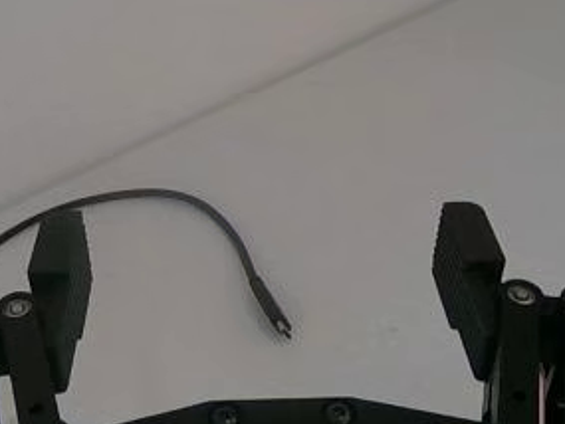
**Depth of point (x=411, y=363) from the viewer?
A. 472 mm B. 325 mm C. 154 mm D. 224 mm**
B

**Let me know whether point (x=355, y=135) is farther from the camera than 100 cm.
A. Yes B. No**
B

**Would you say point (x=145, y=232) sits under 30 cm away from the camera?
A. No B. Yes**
A

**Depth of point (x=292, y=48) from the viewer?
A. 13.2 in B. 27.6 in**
B

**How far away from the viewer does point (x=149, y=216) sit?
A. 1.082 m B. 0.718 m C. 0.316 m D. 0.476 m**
D

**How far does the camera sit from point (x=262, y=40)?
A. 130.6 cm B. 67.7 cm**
B

